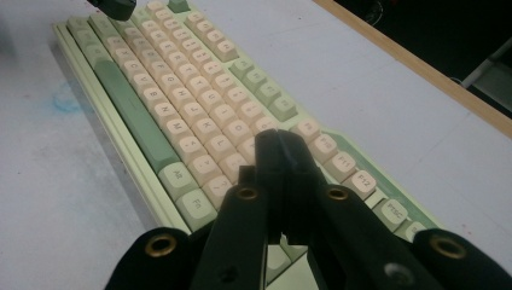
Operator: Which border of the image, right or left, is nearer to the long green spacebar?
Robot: left
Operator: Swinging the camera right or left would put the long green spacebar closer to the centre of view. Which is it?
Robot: left
